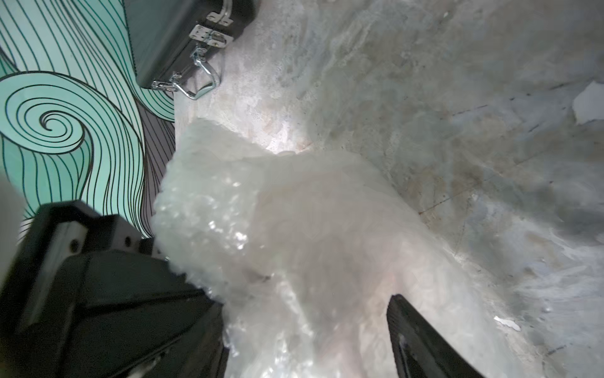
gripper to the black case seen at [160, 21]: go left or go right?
Left.
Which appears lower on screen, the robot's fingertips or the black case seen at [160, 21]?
The robot's fingertips.
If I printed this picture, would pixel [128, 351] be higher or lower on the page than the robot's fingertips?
Lower.
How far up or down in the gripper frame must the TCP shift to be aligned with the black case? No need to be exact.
Up: 14 centimeters.
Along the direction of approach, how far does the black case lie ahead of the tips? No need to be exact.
25 centimeters.
